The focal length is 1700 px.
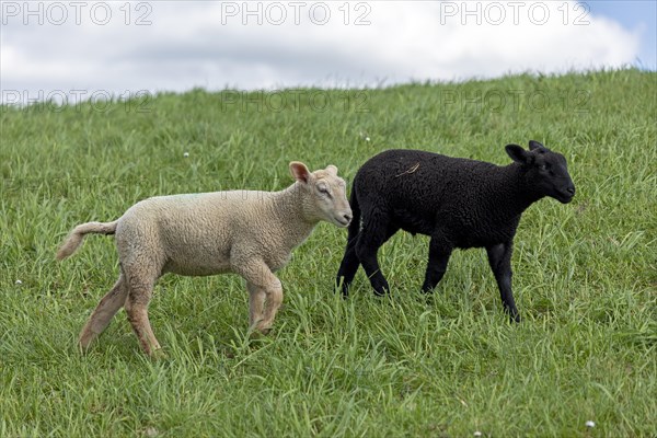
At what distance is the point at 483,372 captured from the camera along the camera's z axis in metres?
10.5

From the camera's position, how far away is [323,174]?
11266 millimetres

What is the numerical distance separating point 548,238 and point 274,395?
199 inches

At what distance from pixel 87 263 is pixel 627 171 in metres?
5.58

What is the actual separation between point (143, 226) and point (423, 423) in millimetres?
2749

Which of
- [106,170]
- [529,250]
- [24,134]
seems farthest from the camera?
[24,134]

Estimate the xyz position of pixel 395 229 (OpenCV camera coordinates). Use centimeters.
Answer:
(49, 8, 1244)

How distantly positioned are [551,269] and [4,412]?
4941mm

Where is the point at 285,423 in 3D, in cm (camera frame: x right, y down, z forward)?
(-24, 112, 935)

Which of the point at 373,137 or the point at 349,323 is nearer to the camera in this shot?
the point at 349,323

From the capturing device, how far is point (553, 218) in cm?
1550

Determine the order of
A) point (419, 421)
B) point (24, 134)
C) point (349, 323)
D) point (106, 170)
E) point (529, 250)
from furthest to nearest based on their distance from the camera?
point (24, 134) → point (106, 170) → point (529, 250) → point (349, 323) → point (419, 421)

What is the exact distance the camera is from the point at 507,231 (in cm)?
1157

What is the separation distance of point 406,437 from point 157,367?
6.96ft

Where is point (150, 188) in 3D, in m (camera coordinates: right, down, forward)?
(-2.00, -0.34, 19.08)

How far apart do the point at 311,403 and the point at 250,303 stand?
204 cm

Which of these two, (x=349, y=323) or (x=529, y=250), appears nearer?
(x=349, y=323)

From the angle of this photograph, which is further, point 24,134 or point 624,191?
point 24,134

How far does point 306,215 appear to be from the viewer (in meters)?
11.4

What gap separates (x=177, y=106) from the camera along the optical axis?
2641 cm

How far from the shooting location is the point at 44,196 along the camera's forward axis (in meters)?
18.7

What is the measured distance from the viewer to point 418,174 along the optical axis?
11.9 m

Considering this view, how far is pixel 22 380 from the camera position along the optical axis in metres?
11.5
